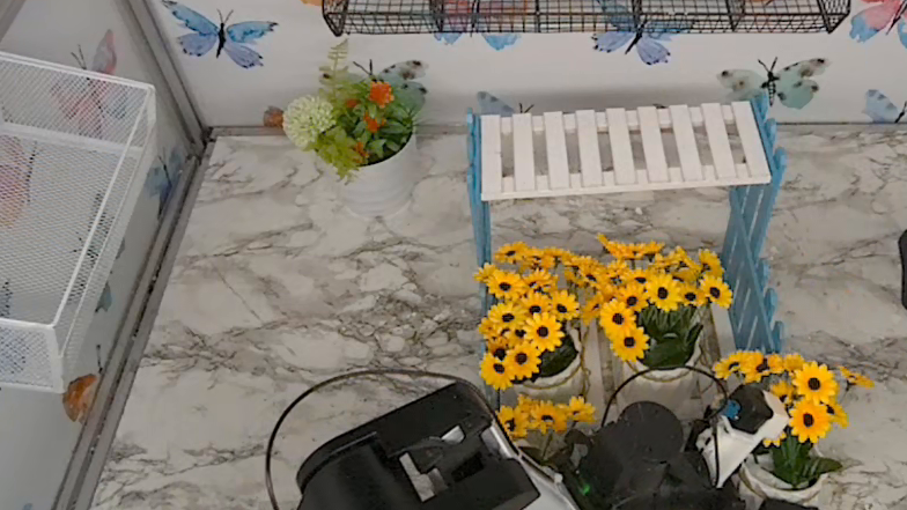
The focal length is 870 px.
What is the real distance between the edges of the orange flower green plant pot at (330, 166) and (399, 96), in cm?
11.4
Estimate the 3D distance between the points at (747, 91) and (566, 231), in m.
0.337
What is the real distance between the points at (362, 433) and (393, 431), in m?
0.019
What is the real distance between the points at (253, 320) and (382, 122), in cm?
28.3
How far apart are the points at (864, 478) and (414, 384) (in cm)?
49.7
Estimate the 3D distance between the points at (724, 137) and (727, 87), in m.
0.397
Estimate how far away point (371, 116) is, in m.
0.996
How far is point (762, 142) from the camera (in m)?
0.839
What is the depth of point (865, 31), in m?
1.154
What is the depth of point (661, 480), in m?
0.740
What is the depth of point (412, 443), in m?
0.544
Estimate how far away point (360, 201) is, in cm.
114.7
